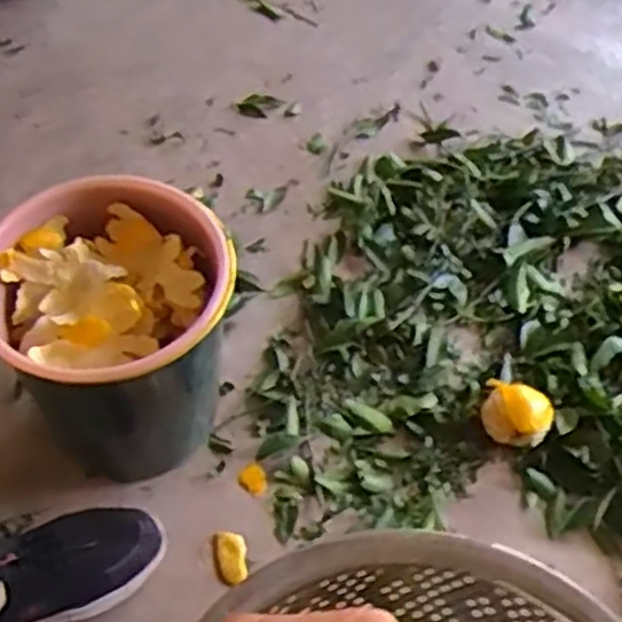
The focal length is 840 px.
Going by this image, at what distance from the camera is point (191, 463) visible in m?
0.857

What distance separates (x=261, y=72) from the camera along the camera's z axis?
3.891 feet

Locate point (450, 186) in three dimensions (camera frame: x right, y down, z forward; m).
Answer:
(0.178, -0.160, 1.072)

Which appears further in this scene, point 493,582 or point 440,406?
point 440,406

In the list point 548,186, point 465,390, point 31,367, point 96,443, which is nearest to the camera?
point 31,367

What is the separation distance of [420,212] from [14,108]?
23.34 inches

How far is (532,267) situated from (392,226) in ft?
0.573

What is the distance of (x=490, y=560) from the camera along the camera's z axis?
67.7 centimetres

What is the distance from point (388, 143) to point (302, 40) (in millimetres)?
262

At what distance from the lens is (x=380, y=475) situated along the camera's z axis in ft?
2.811

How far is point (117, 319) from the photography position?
2.361 feet

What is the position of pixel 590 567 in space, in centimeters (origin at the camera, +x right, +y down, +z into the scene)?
(26.6, 24.4, 82.2)

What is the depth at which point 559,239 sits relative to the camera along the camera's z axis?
1.044 metres

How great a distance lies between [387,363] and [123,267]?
32.4cm

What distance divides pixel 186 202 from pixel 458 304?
390 millimetres

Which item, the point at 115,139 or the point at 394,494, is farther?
the point at 115,139

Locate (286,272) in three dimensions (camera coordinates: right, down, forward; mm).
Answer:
(-29, -47, 1009)

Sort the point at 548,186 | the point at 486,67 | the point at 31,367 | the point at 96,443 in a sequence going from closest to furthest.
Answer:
the point at 31,367 → the point at 96,443 → the point at 548,186 → the point at 486,67

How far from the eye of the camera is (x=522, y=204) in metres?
1.072

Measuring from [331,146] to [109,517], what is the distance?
597 millimetres

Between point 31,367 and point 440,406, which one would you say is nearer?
point 31,367

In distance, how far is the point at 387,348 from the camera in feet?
3.090

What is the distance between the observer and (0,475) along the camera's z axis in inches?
33.30
